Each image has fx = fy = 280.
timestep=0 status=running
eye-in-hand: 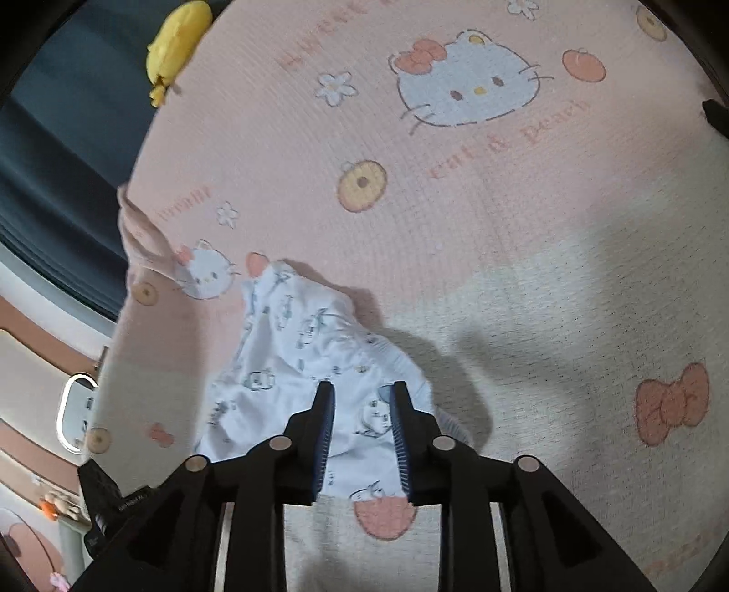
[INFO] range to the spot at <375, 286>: 11.7 inches
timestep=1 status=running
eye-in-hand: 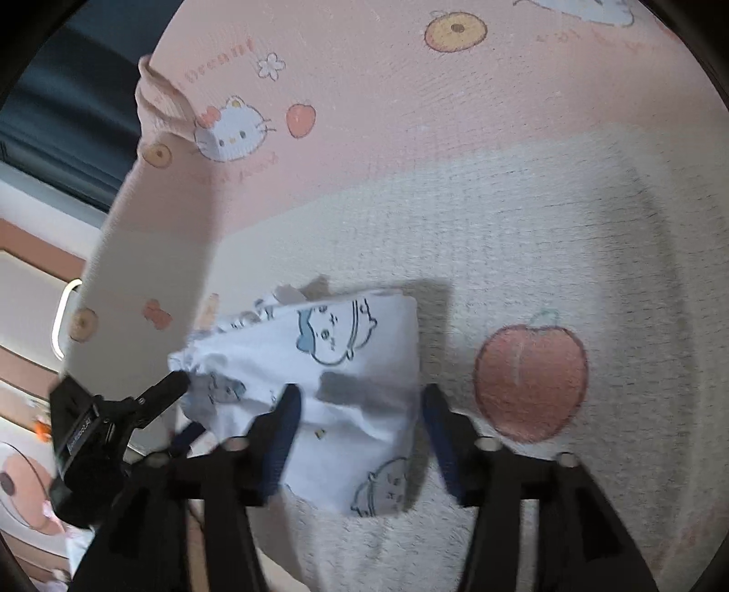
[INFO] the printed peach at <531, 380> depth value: 4.9 inches
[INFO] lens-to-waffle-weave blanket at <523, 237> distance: 5.8 inches
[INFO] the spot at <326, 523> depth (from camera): 6.6 inches
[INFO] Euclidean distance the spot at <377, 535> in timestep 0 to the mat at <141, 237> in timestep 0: 30.4 inches
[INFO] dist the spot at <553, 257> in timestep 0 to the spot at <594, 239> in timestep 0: 1.5 inches
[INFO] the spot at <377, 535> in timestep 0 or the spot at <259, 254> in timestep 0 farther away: The spot at <259, 254> in timestep 0
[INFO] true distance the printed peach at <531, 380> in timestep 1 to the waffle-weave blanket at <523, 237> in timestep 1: 3.4 inches
